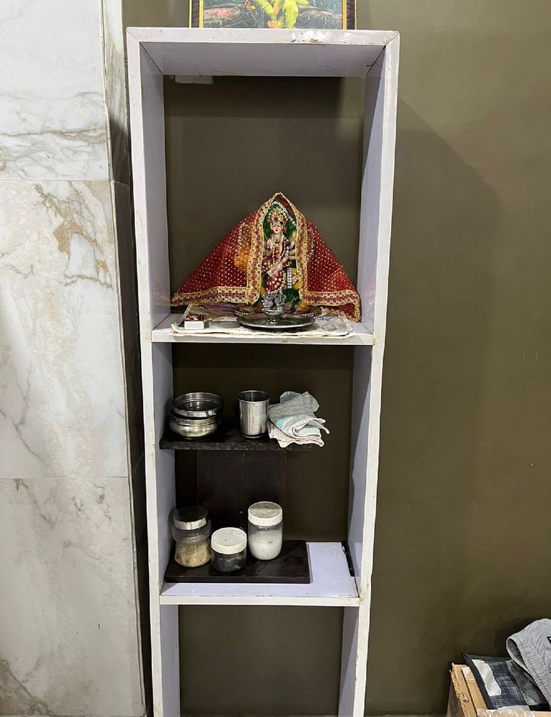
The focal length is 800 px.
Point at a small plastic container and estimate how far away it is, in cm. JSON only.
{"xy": [265, 530], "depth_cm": 176.0}
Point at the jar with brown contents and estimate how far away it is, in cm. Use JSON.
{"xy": [191, 536], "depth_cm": 174.8}
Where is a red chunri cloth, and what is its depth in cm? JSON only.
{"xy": [246, 266], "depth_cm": 171.6}
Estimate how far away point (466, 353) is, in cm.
188.6
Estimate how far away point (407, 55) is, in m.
1.739
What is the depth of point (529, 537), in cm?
199.9
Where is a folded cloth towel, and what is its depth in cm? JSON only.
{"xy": [296, 419], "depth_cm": 168.4}
